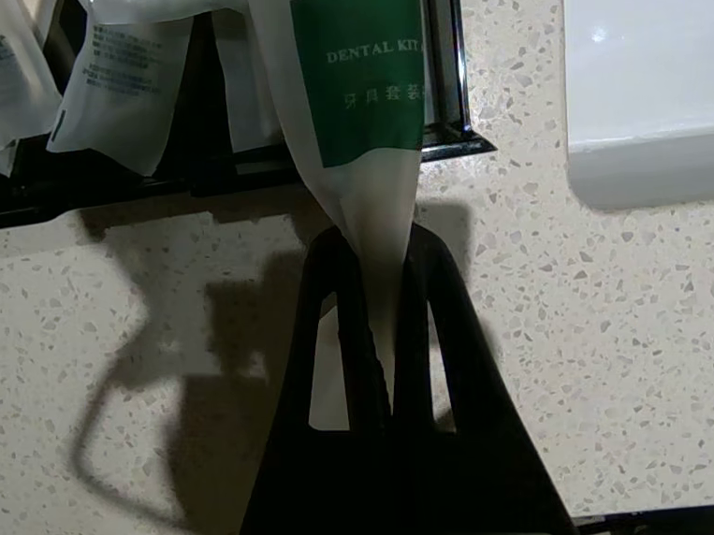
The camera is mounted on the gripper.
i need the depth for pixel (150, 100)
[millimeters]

The depth is 185 millimeters.

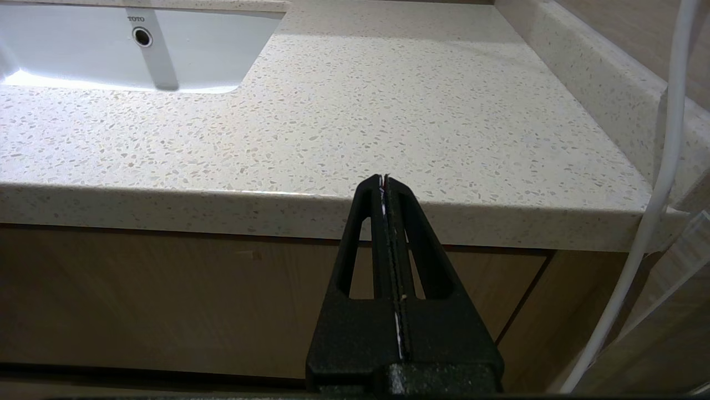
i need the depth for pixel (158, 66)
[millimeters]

The depth is 593 millimeters.

